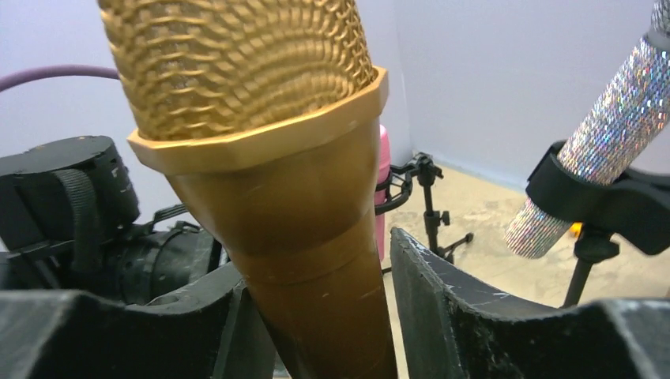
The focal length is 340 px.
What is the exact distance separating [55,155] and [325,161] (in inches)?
8.25

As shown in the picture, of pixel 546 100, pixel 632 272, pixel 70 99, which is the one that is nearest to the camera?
pixel 70 99

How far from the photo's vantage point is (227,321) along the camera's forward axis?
0.255ft

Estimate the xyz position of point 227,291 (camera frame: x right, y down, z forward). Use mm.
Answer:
(-27, 23, 81)

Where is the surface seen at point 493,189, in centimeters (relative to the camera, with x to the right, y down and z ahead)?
(32.4, -1.1, 73.0)

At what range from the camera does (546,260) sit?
0.567 m

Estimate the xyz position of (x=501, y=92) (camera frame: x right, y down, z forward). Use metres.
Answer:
(0.302, -0.192, 0.644)

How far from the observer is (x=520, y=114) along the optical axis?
640 mm

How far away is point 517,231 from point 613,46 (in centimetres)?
37.2

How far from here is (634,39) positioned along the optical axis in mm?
454

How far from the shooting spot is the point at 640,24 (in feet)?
1.444

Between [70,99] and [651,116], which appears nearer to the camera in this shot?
[651,116]

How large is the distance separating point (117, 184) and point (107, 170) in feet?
0.035

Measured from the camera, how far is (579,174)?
238 millimetres

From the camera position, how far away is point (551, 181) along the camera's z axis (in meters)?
0.251

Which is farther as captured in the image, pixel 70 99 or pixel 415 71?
pixel 415 71

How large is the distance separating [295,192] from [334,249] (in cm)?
1.9

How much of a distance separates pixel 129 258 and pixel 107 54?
0.367 m

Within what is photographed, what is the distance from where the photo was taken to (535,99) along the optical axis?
23.70 inches

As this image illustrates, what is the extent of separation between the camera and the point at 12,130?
1.348ft

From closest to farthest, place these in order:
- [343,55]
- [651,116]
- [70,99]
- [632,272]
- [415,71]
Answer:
[343,55]
[651,116]
[70,99]
[632,272]
[415,71]

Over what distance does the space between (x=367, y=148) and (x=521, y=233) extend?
27.4 cm

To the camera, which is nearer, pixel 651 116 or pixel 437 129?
pixel 651 116
